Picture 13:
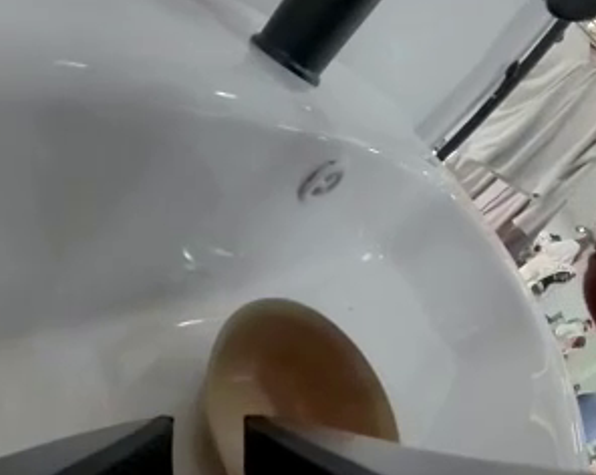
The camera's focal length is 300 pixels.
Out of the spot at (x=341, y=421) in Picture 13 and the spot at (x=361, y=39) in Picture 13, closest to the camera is the spot at (x=341, y=421) in Picture 13.
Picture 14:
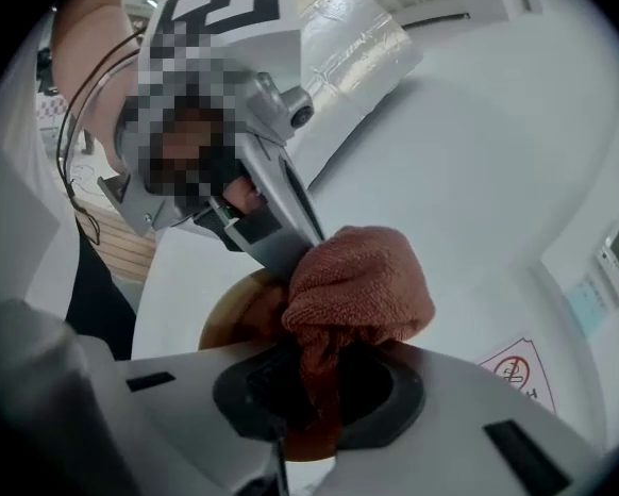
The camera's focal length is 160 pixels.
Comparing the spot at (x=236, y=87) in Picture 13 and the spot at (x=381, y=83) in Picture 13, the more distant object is the spot at (x=381, y=83) in Picture 13.
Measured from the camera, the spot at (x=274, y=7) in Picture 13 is 0.217 m away.
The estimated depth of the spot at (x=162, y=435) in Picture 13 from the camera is 0.075 m.
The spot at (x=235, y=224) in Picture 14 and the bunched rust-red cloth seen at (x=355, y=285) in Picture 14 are 0.066 m apart.
